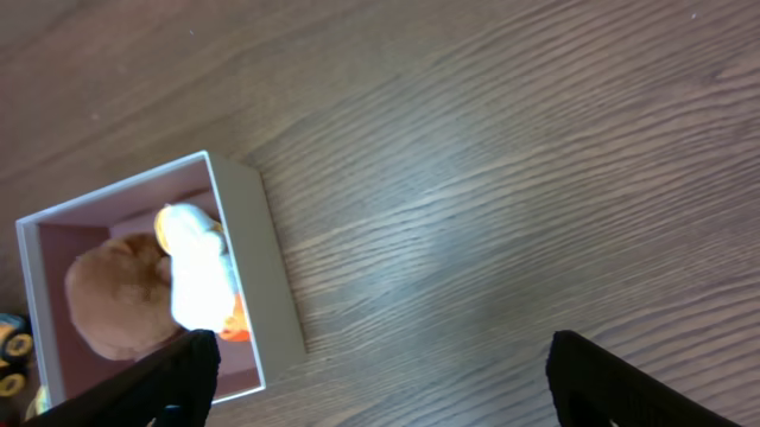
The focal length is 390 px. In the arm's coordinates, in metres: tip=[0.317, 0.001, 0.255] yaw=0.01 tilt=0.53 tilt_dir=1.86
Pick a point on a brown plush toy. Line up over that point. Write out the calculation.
Brown plush toy: pixel (120, 274)
Where the gripper would land: (423, 273)
Gap right in the picture ≈ -0.258 m
Gap up in the picture ≈ -0.003 m
Picture right, in the arm's axes = (cos(yaw), sin(yaw)) = (cos(0.01), sin(0.01)) = (1.000, 0.010)
Picture up, in the arm's axes = (-sin(yaw), cos(yaw)) = (-0.010, 1.000)
Move = gap right × picture right + gap up × picture up = -0.258 × (1.000, 0.010) + (-0.003) × (-0.010, 1.000) = (-0.258, -0.006) m
New position = tip + move = (0.317, 0.001) + (-0.258, -0.006) = (0.059, -0.005) m
Length of the move = √((-0.258)² + (-0.006)²) = 0.258 m
Lined up to begin with (within 0.02 m)? 0.258 ≥ 0.02, so no
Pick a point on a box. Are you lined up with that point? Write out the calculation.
Box: pixel (59, 225)
Where the gripper would land: (423, 273)
Gap right in the picture ≈ -0.347 m
Gap up in the picture ≈ 0.039 m
Picture right, in the arm's axes = (cos(yaw), sin(yaw)) = (cos(0.01), sin(0.01)) = (1.000, 0.010)
Picture up, in the arm's axes = (-sin(yaw), cos(yaw)) = (-0.010, 1.000)
Move = gap right × picture right + gap up × picture up = -0.347 × (1.000, 0.010) + 0.039 × (-0.010, 1.000) = (-0.347, 0.036) m
New position = tip + move = (0.317, 0.001) + (-0.347, 0.036) = (-0.030, 0.037) m
Length of the move = √((-0.347)² + 0.036²) = 0.349 m
Lined up (within 0.02 m)? 0.349 ≥ 0.02, so no
